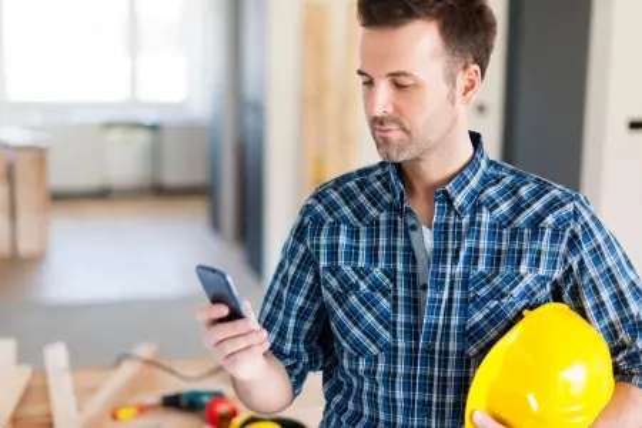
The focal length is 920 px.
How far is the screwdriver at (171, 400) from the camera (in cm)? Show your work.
Edges: (116, 407), (220, 396)
True span parallel to the image plane ~ 20.0 cm
Span in pixels = sqrt((220 - 116)**2 + (407 - 396)**2) = 105 px
Depth = focal length * true span / span in pixels = 920 * 20.0 / 105 = 175.2 cm
